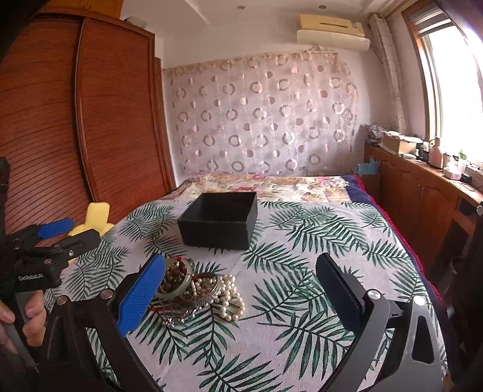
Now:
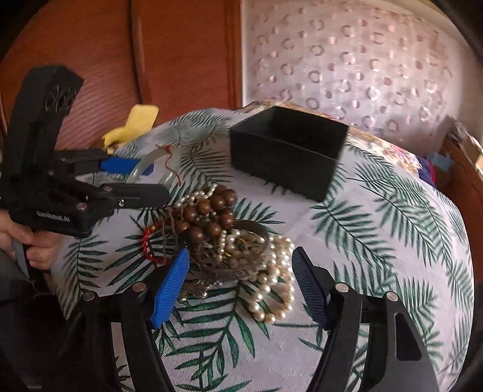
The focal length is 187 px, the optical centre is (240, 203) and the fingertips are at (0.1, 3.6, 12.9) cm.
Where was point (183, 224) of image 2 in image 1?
[168, 285]
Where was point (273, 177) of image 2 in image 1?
[212, 244]
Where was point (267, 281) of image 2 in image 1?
[225, 299]
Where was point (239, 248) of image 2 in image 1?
[204, 287]
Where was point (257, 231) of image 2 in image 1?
[212, 276]
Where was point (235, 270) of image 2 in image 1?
[205, 296]
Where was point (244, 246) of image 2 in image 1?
[206, 286]
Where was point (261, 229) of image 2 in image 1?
[213, 275]
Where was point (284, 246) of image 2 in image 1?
[229, 279]
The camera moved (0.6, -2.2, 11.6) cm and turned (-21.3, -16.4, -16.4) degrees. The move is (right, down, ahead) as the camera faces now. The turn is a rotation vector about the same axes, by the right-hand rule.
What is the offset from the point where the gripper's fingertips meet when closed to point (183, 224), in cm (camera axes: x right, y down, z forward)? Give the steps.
In image 1: (168, 285)
Lens distortion: too large to triangulate
Depth by eye: about 15.4 cm
Right of the camera: about -4.9 cm
Down from the camera: about 1.8 cm
Offset = (right, down, depth) - fingertips = (-4.9, 1.8, 15.4) - (0.1, 3.6, 12.9) = (-5.0, -1.8, 2.5) cm
If I closed now, would that point be between the fingertips? no
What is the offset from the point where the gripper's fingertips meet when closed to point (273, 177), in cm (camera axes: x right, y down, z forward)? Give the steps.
In image 1: (212, 244)
Lens distortion: small
Without the rotation = (212, 244) rotated by (21.3, 16.4, 16.4) degrees = (265, 172)
Shift in x = 265 - 273 = -8 px, too small to triangulate
Depth by eye: about 20.9 cm
Right of the camera = (x - centre x) * depth / focal length = (273 - 240) * 20.9 / 187 = 3.7 cm
Down from the camera = (y - centre y) * depth / focal length = (177 - 203) * 20.9 / 187 = -2.9 cm
Offset = (right, down, depth) - fingertips = (3.7, -2.9, 20.9) - (0.1, 3.6, 12.9) = (3.6, -6.5, 8.0) cm
If I closed now, would that point be between the fingertips? no
